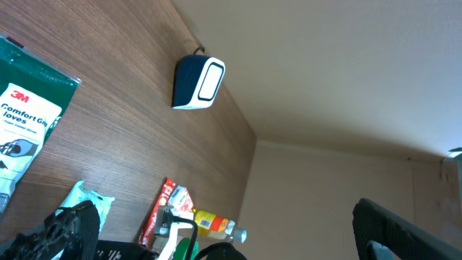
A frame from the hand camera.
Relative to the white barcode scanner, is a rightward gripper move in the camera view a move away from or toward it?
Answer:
away from
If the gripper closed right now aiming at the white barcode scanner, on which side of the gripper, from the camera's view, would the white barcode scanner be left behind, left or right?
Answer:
left
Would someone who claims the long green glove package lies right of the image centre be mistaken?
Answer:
yes
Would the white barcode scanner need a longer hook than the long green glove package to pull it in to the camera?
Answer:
yes
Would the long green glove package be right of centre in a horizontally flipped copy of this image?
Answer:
yes
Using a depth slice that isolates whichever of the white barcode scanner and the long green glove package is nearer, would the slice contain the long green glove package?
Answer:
yes
